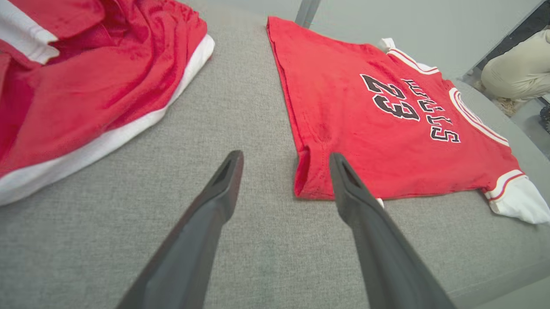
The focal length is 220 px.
what depth is the point at (46, 36) at
149 millimetres
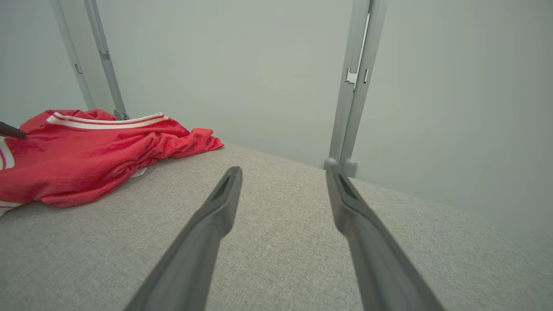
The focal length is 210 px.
what depth is the point at (258, 252) at
204 millimetres
